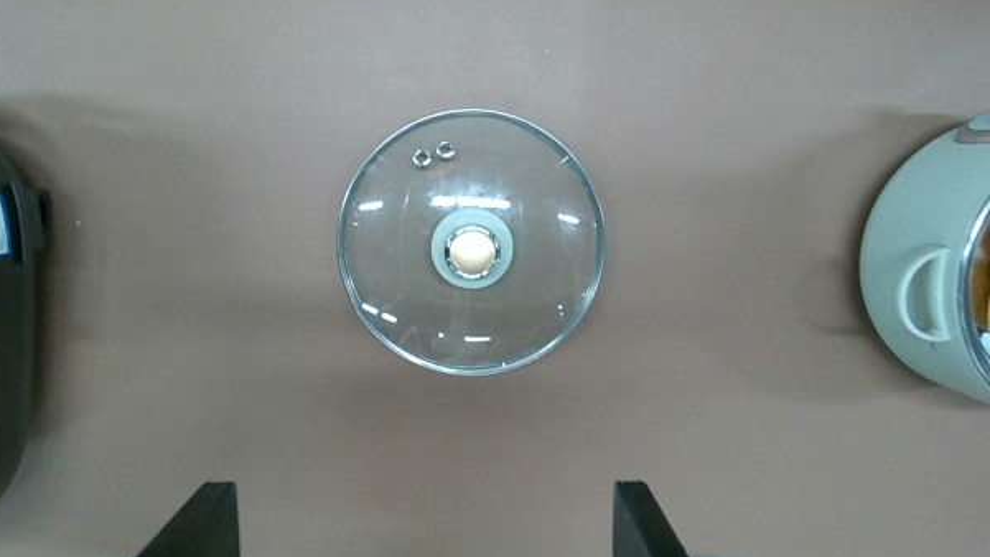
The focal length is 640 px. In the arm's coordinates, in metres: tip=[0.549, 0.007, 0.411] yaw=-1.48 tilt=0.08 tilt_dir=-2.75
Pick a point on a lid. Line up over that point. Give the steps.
Lid: pixel (471, 229)
Going straight down, the gripper lands at: (445, 250)
Gap right in the picture ≈ 0.023 m
Gap up in the picture ≈ 0.018 m
Picture right, in the arm's axes = (cos(yaw), sin(yaw)) = (cos(-1.48), sin(-1.48)) = (0.091, -0.996)
Picture up, in the arm's axes = (-sin(yaw), cos(yaw)) = (0.996, 0.091)
Move = gap right · picture right + gap up · picture up = 0.023 · (0.091, -0.996) + 0.018 · (0.996, 0.091) = (0.020, -0.021) m
New position = tip + move = (0.549, 0.007) + (0.020, -0.021) = (0.569, -0.014) m
Length of the move = √(0.020² + (-0.021)²) = 0.029 m
Lined up to begin with (within 0.02 m)? 0.029 ≥ 0.02, so no
